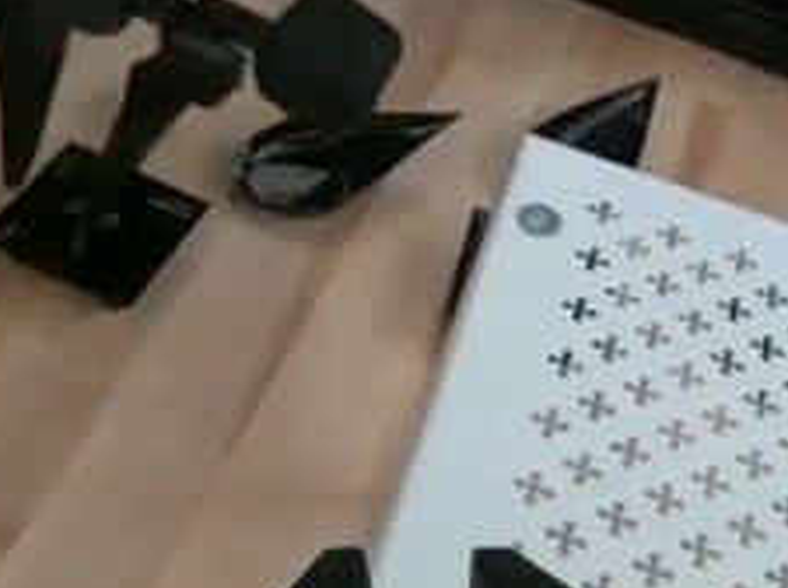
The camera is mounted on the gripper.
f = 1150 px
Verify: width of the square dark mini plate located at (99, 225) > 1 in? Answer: Yep
